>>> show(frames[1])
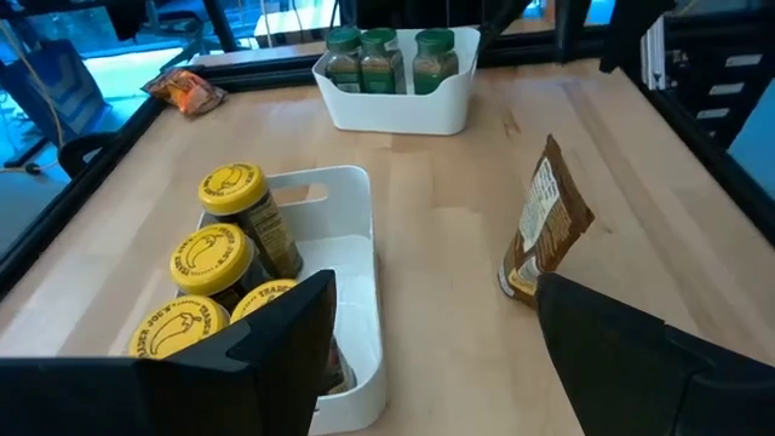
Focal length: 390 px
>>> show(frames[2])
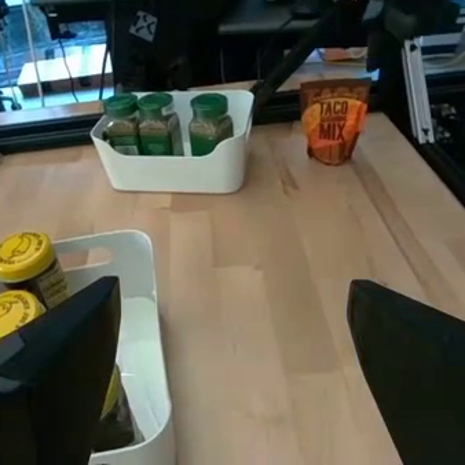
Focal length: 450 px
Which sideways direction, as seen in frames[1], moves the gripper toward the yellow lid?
left

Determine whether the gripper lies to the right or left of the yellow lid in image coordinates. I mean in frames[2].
right

